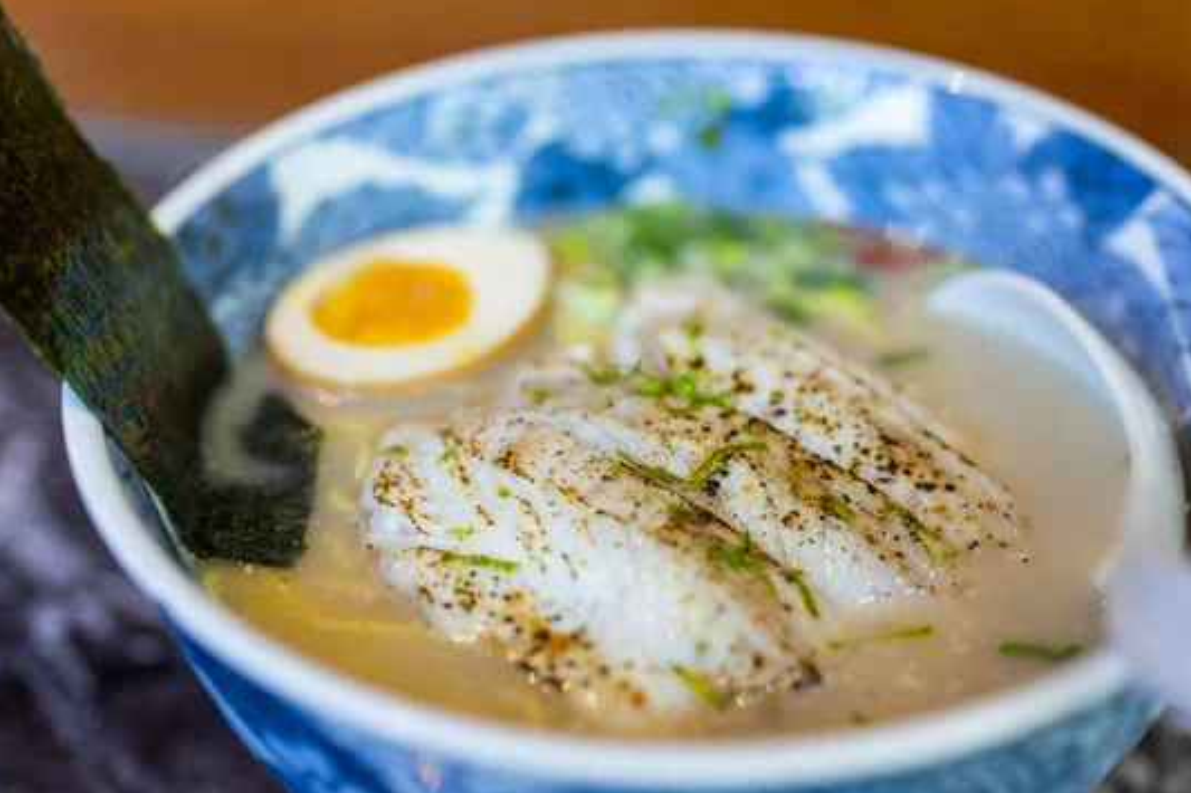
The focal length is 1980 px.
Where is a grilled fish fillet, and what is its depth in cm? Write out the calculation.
Position in the image: (680, 512)
Edge pixels: (367, 534), (997, 485)
Span in pixels = √((997 - 367)² + (534 - 485)²) = 632 px
Physical span ≈ 9.9 cm
Distance = focal length · physical span / span in pixels = 1980 · 9.9 / 632 = 31.0 cm
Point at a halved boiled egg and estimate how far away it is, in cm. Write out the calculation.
Position in the image: (410, 307)
Edge pixels: (267, 342), (548, 269)
Span in pixels = √((548 - 267)² + (342 - 269)²) = 290 px
Physical span ≈ 5.7 cm
Distance = focal length · physical span / span in pixels = 1980 · 5.7 / 290 = 38.9 cm
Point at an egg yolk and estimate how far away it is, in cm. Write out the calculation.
Position in the image: (394, 304)
Edge pixels: (313, 316), (468, 293)
Span in pixels = √((468 - 313)² + (316 - 293)²) = 157 px
Physical span ≈ 3.0 cm
Distance = focal length · physical span / span in pixels = 1980 · 3.0 / 157 = 37.8 cm
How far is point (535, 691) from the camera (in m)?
0.291
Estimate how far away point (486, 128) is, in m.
0.407
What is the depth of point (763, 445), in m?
0.321
